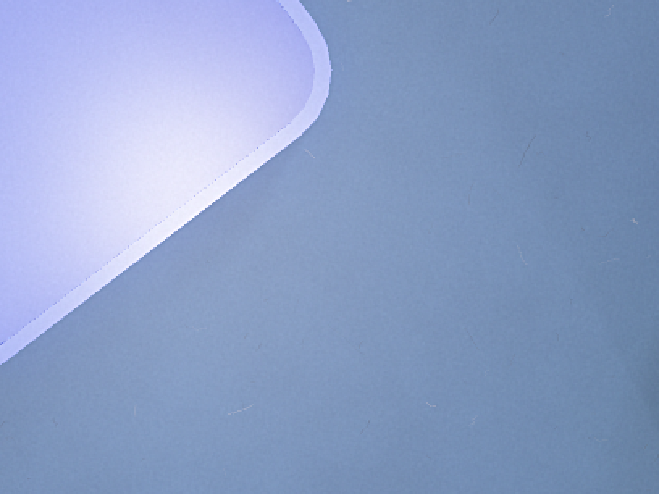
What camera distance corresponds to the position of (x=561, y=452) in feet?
0.759

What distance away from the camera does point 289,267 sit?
22.2 centimetres

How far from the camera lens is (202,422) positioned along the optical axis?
0.754ft

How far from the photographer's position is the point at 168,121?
21.2 cm

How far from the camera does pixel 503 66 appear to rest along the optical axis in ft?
0.697

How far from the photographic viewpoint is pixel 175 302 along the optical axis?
0.224 metres

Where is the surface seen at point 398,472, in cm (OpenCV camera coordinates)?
(1.8, 6.0, 23.2)

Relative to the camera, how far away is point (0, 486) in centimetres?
23.3

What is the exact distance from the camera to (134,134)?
213 millimetres

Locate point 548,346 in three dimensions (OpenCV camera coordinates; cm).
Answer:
(5.7, 2.6, 22.6)

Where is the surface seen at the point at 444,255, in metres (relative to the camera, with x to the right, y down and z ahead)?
(0.030, 0.002, 0.221)

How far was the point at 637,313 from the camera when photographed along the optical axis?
0.736 feet
